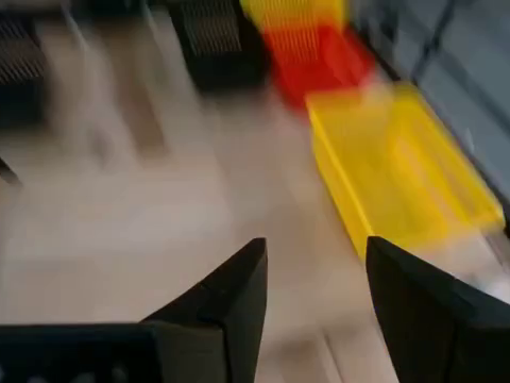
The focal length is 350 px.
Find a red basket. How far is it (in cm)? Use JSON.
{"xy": [322, 60], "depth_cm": 52.3}
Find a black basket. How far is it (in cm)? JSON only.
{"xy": [219, 36], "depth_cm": 51.4}
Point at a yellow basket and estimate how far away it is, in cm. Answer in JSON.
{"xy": [412, 196], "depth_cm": 35.3}
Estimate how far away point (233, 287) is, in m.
0.071
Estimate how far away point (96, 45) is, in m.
0.503
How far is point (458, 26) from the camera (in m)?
2.498
